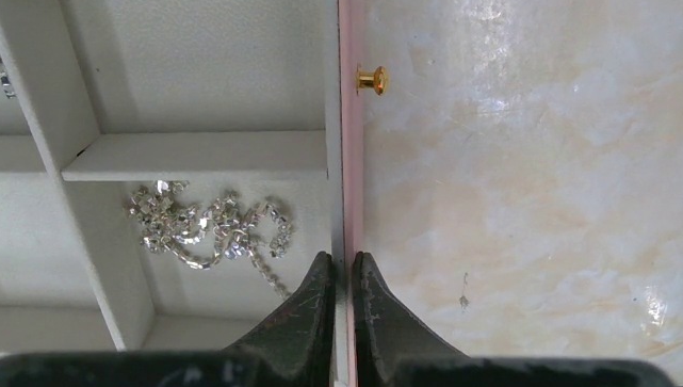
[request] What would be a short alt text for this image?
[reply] Gripper at the edge of a jewelry compartment
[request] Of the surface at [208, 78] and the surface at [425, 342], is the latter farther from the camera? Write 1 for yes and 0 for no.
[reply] 0
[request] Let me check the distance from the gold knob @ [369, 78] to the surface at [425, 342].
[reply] approx. 89 mm
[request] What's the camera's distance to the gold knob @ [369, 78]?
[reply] approx. 142 mm
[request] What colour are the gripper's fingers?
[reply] Black
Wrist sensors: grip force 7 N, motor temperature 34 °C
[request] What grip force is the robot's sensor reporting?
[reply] The sensor reports a grip force of 7 N.
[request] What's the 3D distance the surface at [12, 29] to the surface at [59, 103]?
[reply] approx. 27 mm
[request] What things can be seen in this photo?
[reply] A lined, divided drawer or box with sparkly jewelry inside, a small knob, a glossy marbled surface and a black gripper.
